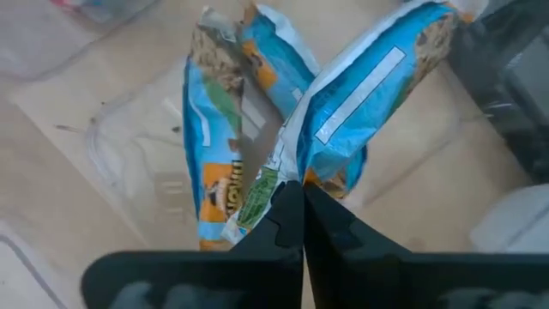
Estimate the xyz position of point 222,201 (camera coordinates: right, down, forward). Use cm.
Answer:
(-2.7, 2.4, 14.5)

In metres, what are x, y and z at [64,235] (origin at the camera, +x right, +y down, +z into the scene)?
(-0.122, 0.047, 0.161)

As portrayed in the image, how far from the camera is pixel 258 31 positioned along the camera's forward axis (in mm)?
154

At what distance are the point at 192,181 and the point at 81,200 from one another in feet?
0.225

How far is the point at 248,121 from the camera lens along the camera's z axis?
0.181 metres

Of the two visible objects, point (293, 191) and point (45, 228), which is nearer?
point (293, 191)

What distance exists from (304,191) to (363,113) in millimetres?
37

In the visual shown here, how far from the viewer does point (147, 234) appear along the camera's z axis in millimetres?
168

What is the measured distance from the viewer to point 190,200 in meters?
0.173

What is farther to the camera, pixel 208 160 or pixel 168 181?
pixel 168 181

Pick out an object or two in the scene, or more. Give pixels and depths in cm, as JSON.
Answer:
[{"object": "bright blue bar", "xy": [369, 86], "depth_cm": 10.3}]

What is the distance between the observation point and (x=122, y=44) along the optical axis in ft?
0.554

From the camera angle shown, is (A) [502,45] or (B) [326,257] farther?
(A) [502,45]

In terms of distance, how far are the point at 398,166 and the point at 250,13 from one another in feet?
0.466

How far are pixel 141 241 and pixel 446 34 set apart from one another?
18.7 centimetres

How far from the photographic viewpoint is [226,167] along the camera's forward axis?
0.146 meters

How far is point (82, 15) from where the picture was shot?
0.544 feet

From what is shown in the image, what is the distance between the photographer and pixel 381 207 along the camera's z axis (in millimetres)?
196
